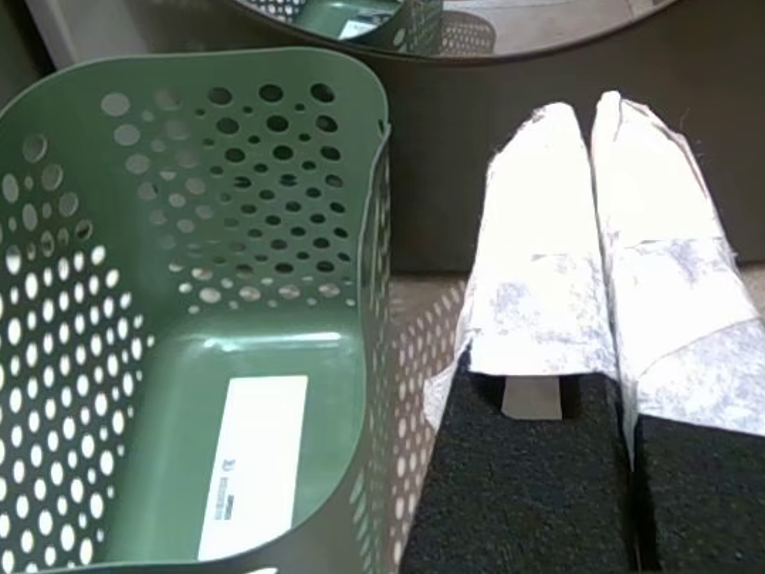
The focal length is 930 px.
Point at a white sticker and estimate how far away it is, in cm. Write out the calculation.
Pixel: (264, 401)
Endpoints: (215, 463), (297, 473)
Size in pixels = √((297 - 215)² + (473 - 463)²) = 83 px
Physical size ≈ 7.1 cm
Distance = focal length × physical size / size in pixels = 930 × 7.1 / 83 = 79.6 cm
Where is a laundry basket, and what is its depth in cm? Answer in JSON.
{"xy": [114, 451], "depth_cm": 74.0}
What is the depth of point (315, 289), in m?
0.839
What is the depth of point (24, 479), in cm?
61.5
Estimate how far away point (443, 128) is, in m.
0.769
